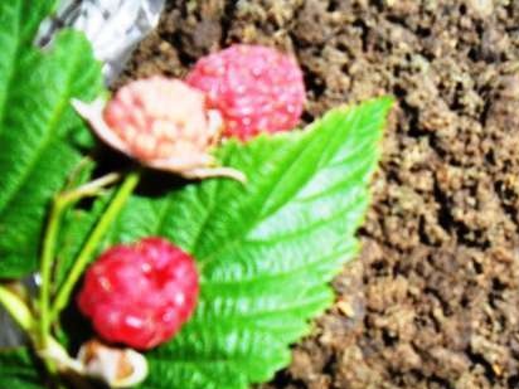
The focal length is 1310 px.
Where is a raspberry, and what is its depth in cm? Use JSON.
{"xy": [160, 126], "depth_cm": 17.5}
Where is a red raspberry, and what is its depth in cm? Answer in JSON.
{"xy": [140, 292], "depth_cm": 17.5}
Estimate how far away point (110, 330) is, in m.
0.177
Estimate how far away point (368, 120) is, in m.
0.188
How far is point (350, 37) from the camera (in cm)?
21.7
